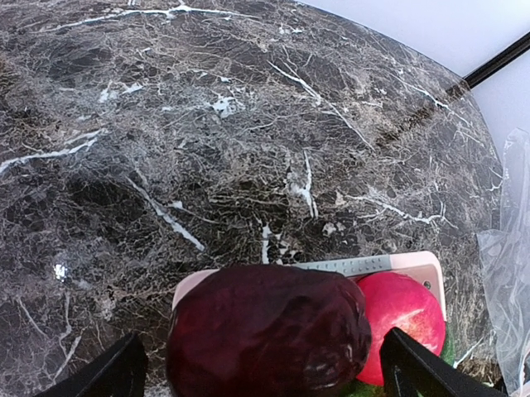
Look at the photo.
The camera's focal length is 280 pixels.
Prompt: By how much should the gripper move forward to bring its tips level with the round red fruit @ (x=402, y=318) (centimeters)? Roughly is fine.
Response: 3 cm

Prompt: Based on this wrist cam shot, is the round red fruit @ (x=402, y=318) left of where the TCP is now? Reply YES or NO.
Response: NO

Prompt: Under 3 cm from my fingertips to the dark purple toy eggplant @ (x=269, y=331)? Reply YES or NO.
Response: YES

